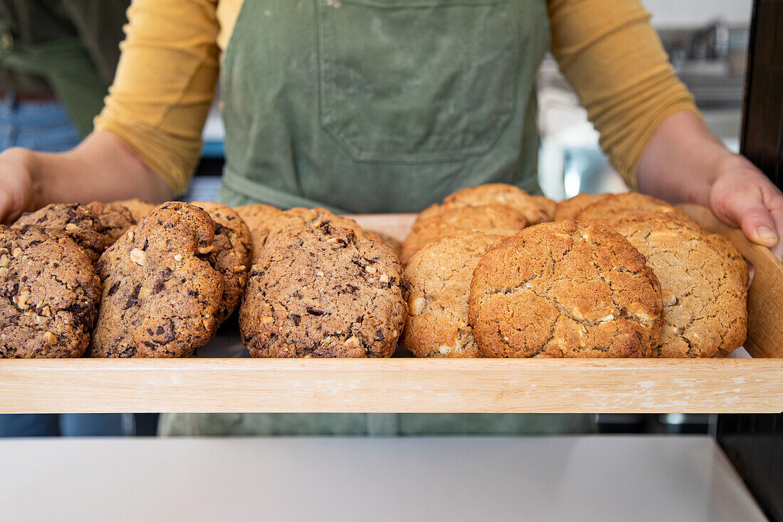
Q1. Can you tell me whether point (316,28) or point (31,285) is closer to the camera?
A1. Point (31,285).

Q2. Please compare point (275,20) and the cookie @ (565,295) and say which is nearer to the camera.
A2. The cookie @ (565,295).

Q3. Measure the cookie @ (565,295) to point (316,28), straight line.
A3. 356 millimetres.

